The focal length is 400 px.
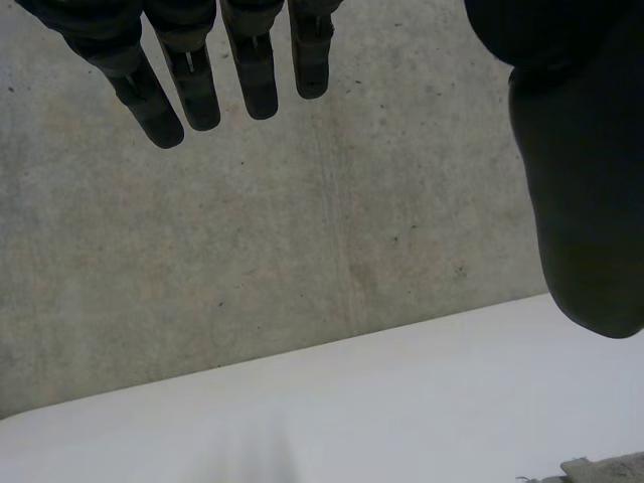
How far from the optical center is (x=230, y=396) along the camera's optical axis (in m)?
0.506

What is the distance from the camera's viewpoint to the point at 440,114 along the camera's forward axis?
692 mm

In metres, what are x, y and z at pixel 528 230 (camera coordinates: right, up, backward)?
(0.383, 0.026, -0.731)

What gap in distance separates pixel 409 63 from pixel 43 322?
716mm

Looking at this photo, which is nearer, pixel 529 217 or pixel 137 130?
pixel 137 130

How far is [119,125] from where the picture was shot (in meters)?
0.595

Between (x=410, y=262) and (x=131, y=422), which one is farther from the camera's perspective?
(x=410, y=262)

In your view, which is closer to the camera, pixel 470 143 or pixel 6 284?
pixel 6 284

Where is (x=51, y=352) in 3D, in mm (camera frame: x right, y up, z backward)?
(-407, -162, -588)

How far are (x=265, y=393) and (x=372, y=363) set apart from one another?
14.8 cm

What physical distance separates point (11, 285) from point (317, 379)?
469mm

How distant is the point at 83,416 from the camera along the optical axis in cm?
52.8

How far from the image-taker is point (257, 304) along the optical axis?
25.31 inches

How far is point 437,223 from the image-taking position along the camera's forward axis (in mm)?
697

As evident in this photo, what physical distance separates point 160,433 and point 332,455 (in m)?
0.215

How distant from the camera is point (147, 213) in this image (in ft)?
1.991

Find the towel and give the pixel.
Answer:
(604, 467)

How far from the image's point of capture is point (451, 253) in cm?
70.4
